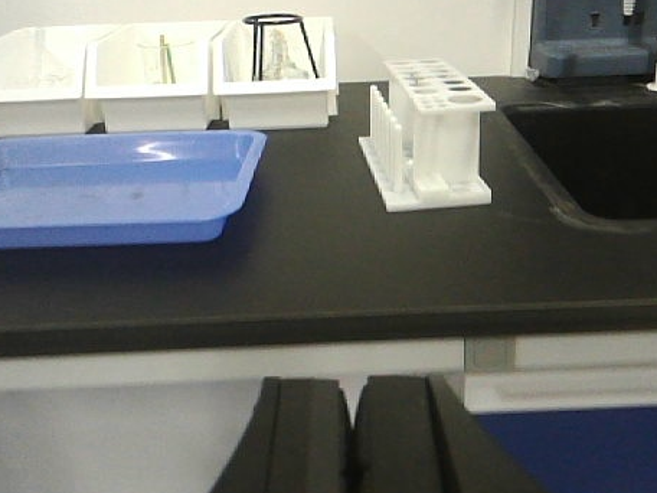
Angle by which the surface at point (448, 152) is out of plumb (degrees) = 1
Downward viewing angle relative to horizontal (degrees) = 26
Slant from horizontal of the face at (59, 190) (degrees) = 1
